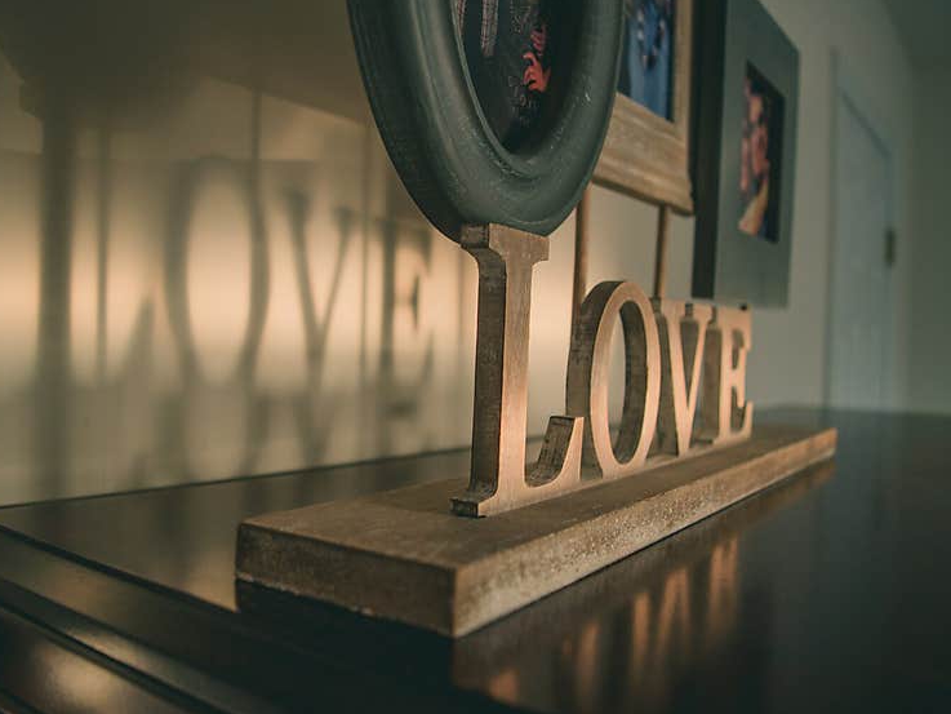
does the camera sit more than 400 mm from the wooden love sign at [572, 468]
yes
the letter v further than 400 mm from cam
yes
The carved wood lettering vs point [370, 679]: is the first one nearer the camera?
no
Which is farther away in this picture, the wooden base block or the letter o?
the letter o
